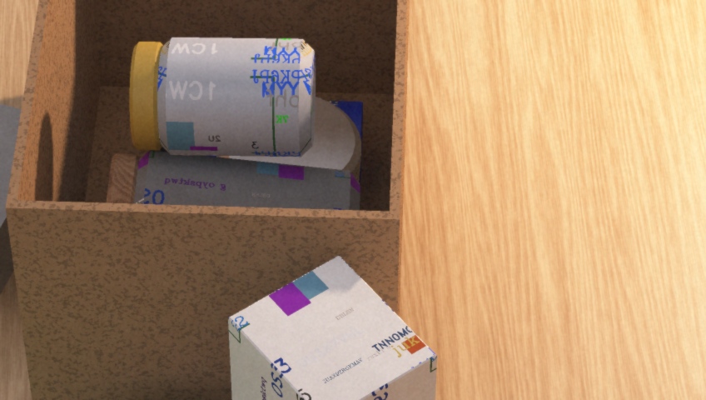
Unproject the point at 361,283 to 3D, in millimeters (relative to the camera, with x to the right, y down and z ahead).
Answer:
(4, 42, 1399)

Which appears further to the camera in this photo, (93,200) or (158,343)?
(93,200)

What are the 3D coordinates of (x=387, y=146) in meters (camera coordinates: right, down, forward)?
(0.022, -0.033, 1.735)

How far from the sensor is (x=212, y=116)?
1490mm

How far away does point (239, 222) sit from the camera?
1.41 meters

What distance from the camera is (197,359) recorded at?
4.917 ft

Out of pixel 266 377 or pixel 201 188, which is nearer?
pixel 266 377

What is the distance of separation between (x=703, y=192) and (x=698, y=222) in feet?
0.08

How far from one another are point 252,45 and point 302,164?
0.431ft

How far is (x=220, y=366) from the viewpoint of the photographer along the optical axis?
1.50 meters

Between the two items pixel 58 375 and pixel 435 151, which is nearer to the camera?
pixel 58 375

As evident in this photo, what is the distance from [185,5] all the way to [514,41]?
0.744ft

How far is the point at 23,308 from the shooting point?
4.829 ft

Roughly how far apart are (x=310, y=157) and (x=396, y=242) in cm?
21.0

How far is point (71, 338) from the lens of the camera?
4.886ft

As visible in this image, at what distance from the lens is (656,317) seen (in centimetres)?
164.8

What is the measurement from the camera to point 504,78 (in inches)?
70.02

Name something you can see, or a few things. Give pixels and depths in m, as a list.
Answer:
- jar (223, 97): 1.488 m
